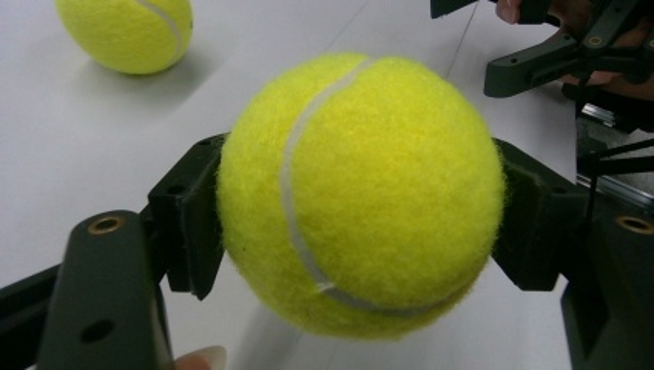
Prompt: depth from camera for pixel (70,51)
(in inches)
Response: 8.2 in.

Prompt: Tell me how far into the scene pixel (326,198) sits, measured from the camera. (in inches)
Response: 2.6 in.

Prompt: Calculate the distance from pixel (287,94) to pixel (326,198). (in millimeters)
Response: 26 mm.

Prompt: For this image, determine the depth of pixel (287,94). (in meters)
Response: 0.074 m.

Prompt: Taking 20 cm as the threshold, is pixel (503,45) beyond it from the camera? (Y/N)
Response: Y.

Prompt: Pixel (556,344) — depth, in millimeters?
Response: 164 mm.

